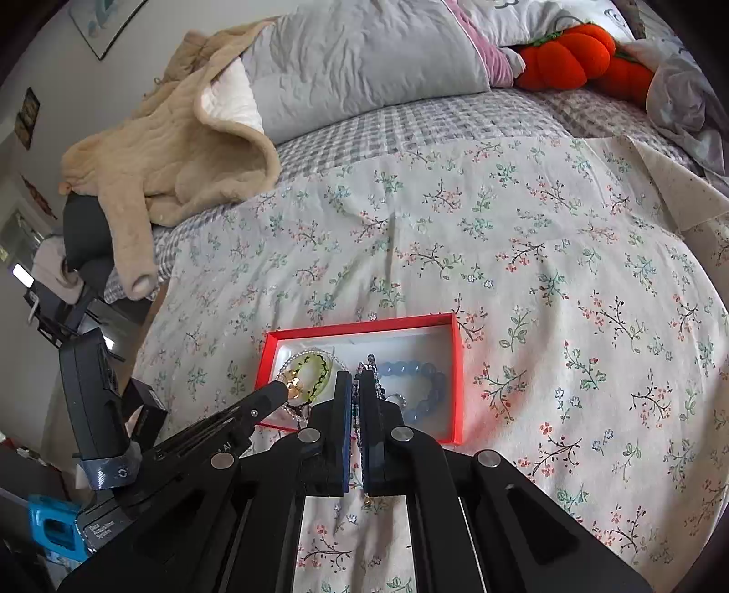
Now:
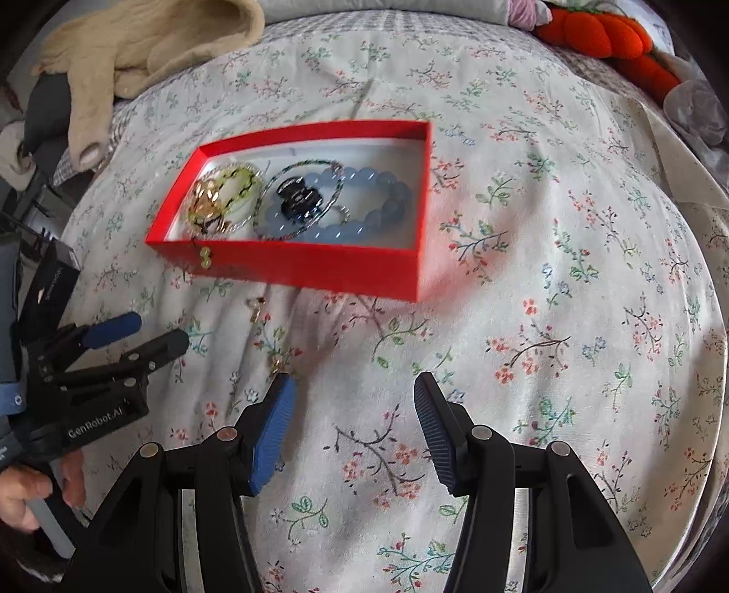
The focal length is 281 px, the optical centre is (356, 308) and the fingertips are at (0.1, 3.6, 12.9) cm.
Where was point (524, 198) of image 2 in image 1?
[538, 330]
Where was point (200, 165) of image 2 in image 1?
[274, 348]
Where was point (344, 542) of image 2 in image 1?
out of view
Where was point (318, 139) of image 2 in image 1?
[369, 331]
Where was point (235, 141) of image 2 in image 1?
[301, 331]
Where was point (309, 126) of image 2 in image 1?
[360, 323]
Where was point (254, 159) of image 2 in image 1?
[320, 346]
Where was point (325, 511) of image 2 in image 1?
[410, 584]
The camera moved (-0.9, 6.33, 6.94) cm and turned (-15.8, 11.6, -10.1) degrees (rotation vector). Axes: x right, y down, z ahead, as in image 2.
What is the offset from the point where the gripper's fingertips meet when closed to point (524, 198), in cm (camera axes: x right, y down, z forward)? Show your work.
Same point in image 1: (538, 330)
Lens distortion: too large to triangulate
Depth by eye ≈ 17.0 cm
Right of the camera ≈ 12.5 cm
Down from the camera ≈ -8.2 cm
Offset = (right, down, depth) − fingertips = (12.5, -8.2, 17.0) − (0.1, 3.6, 12.9) = (12.4, -11.8, 4.1) cm
Between the fingers? no
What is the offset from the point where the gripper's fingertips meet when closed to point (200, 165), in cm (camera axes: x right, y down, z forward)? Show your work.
Same point in image 1: (274, 348)
Lens distortion: too large to triangulate
Depth by eye ≈ 18.0 cm
Right of the camera ≈ -12.6 cm
Down from the camera ≈ -11.6 cm
Offset = (right, down, depth) − fingertips = (-12.6, -11.6, 18.0) − (0.1, 3.6, 12.9) = (-12.7, -15.2, 5.1) cm
Between the fingers? no
